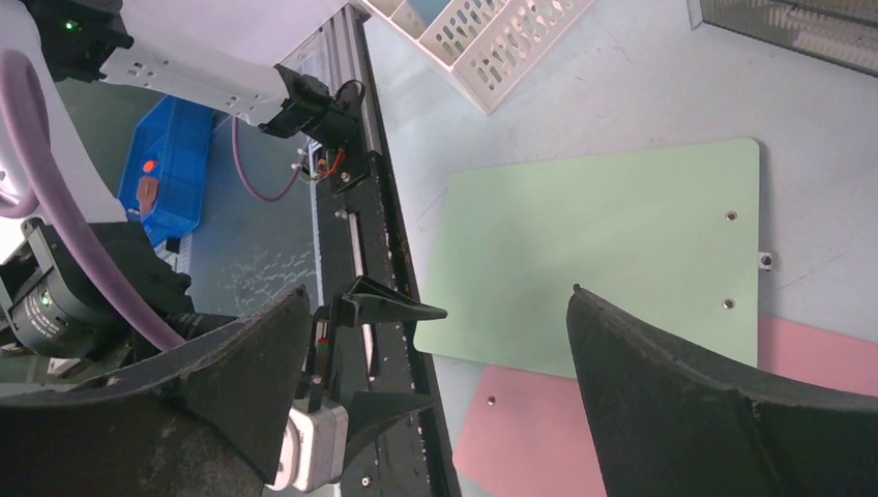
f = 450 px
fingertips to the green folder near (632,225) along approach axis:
186 mm
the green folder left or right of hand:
right
